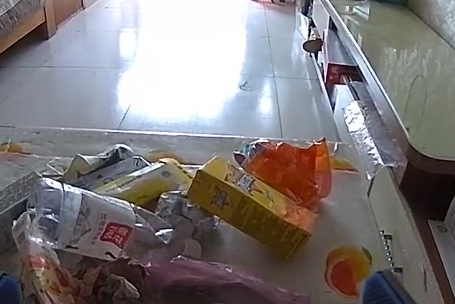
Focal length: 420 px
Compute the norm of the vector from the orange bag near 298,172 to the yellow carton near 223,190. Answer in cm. Best guess: 11.9 centimeters.
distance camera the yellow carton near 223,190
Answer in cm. 41.0 centimeters from the camera.
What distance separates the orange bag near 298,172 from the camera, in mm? The camera is 481 millimeters from the orange bag near 298,172.
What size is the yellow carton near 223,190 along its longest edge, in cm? I'd guess 12.7 centimeters.
